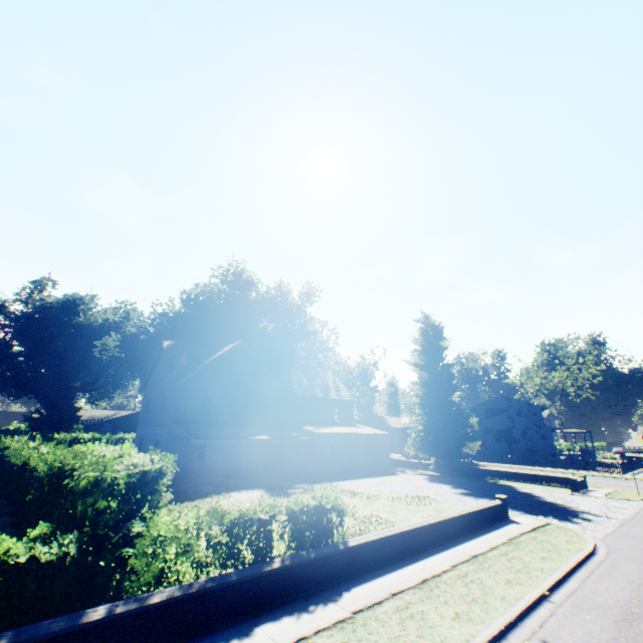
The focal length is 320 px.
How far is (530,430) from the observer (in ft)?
147

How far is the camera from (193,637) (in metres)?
5.74

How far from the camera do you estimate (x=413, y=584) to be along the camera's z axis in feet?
26.2

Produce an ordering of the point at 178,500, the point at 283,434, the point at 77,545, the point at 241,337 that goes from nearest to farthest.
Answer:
1. the point at 77,545
2. the point at 178,500
3. the point at 283,434
4. the point at 241,337

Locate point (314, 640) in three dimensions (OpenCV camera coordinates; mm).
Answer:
(-117, 5709, 5754)

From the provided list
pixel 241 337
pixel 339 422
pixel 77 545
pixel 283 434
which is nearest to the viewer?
pixel 77 545

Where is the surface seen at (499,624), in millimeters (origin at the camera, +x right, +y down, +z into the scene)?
(3549, 6029, 6398)

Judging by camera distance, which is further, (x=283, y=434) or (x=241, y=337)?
(x=241, y=337)

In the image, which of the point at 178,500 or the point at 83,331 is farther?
the point at 83,331

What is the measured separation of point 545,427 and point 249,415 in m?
40.7

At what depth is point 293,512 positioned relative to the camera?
8.46m

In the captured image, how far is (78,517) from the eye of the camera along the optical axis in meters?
6.85

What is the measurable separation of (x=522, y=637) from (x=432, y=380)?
26210 mm

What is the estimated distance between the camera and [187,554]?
6.71 m

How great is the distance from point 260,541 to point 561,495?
22305 mm

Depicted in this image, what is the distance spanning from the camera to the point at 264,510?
8.16m

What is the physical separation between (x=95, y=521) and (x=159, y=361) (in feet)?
88.8

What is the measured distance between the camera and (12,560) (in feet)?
17.3

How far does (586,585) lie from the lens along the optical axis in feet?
27.8

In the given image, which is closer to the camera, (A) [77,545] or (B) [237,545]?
(A) [77,545]

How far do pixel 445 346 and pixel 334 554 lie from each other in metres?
29.3

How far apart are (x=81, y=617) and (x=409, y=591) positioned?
21.7 feet

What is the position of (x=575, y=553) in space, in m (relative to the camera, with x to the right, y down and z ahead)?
(8.22, 7.51, 10.42)
